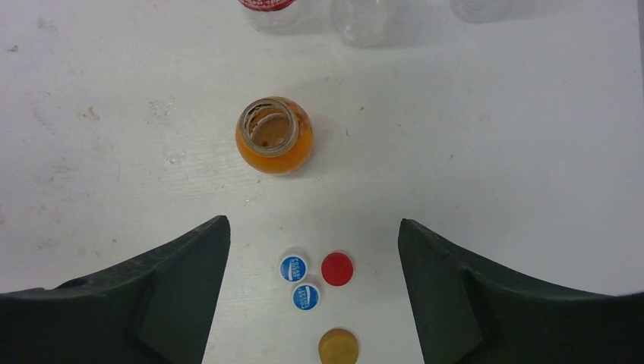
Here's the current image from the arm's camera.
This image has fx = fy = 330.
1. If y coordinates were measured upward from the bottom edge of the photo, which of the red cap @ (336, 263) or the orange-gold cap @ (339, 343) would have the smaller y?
the orange-gold cap
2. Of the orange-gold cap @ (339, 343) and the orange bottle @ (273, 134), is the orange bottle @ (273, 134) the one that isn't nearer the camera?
no
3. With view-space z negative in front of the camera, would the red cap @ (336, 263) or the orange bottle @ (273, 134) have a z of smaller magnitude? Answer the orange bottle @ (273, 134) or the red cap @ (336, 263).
the orange bottle
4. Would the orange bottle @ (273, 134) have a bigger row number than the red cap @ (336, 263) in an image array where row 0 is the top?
no
